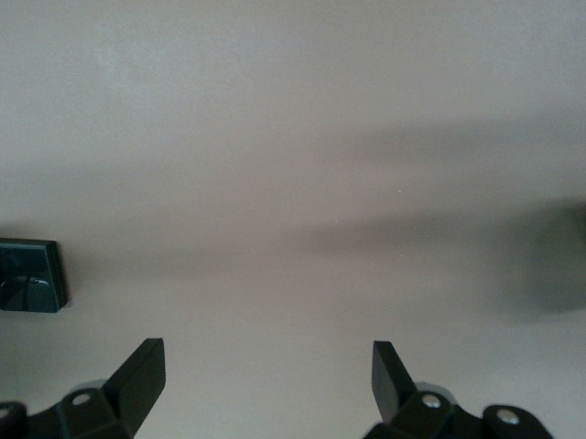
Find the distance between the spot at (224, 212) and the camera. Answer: 36.4 centimeters.
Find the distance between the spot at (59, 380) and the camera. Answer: 45.0 centimeters.
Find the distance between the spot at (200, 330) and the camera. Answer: 41.5 centimeters.
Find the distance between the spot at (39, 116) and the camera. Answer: 33.8 centimeters.
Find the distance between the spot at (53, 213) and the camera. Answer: 37.2 centimeters.
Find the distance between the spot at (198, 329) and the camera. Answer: 41.4 centimeters.
